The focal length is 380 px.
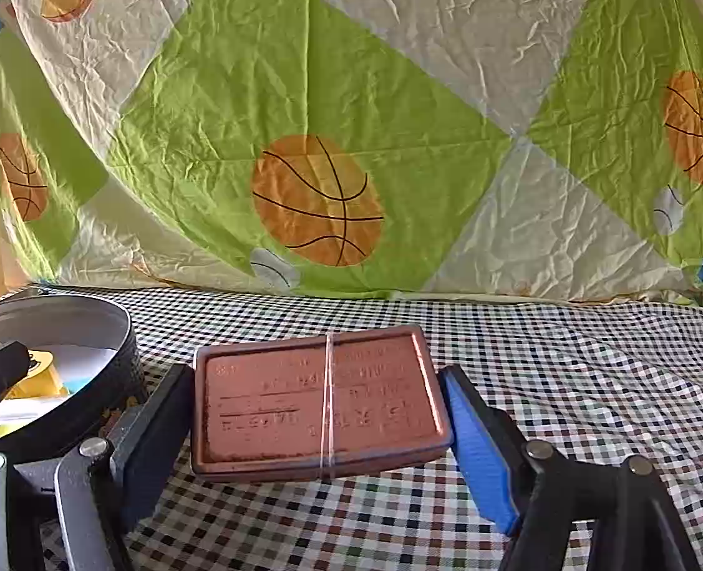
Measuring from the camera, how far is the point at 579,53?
343 mm

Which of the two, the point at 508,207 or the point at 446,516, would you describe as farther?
the point at 508,207

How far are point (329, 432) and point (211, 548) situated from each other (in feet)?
0.440

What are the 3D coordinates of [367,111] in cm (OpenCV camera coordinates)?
(2.0, -19.3, 39.5)

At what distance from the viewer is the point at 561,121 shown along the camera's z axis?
0.377m

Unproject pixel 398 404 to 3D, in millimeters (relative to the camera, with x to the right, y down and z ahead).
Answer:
(13, 33, 103)

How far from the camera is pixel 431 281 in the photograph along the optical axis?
0.469 metres

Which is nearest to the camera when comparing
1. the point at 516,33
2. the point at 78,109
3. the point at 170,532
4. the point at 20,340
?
the point at 170,532

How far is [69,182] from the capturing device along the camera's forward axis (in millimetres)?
457

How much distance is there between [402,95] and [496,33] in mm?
143

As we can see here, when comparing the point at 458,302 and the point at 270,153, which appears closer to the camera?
the point at 270,153

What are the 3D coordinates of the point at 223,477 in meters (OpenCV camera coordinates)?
(-0.033, 0.052, 0.089)

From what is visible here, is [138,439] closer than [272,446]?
Yes

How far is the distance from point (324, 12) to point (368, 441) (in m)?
0.441

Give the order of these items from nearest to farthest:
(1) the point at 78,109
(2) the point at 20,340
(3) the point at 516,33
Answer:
1. (2) the point at 20,340
2. (3) the point at 516,33
3. (1) the point at 78,109

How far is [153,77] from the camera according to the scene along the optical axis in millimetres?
390

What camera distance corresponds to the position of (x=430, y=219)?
433 millimetres

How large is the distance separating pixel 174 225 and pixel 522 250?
1.488 ft

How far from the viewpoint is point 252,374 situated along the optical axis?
10.8 centimetres

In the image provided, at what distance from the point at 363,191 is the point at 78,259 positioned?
0.458m

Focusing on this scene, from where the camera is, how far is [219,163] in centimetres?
42.7

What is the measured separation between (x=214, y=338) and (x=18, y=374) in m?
0.274

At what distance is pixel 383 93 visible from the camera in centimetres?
38.7
